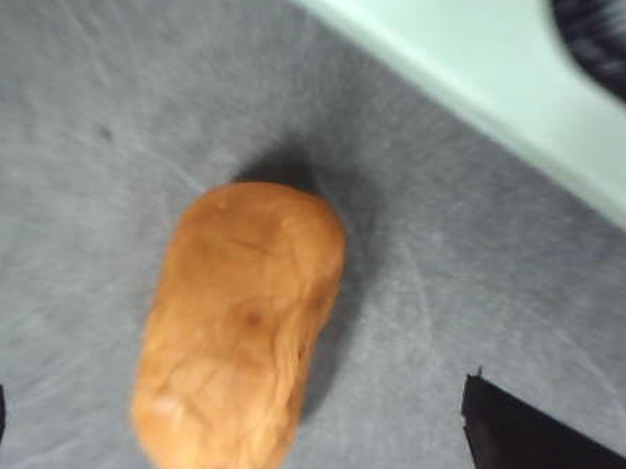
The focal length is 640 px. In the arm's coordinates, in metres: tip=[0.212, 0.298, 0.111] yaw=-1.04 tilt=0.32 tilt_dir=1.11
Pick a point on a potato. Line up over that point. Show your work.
Potato: pixel (239, 336)
Spot straight below the gripper: (264, 347)
Error right in the image ≈ -0.007 m
Error up in the image ≈ 0.003 m
Image right, in the arm's axes = (cos(yaw), sin(yaw)) = (cos(-1.04), sin(-1.04)) = (0.506, -0.862)
Image up, in the arm's axes = (-sin(yaw), cos(yaw)) = (0.862, 0.506)
Move = error right · image right + error up · image up = -0.007 · (0.506, -0.862) + 0.003 · (0.862, 0.506) = (-0.001, 0.008) m
Target = tip + move = (0.212, 0.298) + (-0.001, 0.008) = (0.211, 0.306) m
Length of the move = √((-0.001)² + 0.008²) = 0.008 m
Lined up before the move (within 0.02 m)? 0.008 < 0.02, so yes
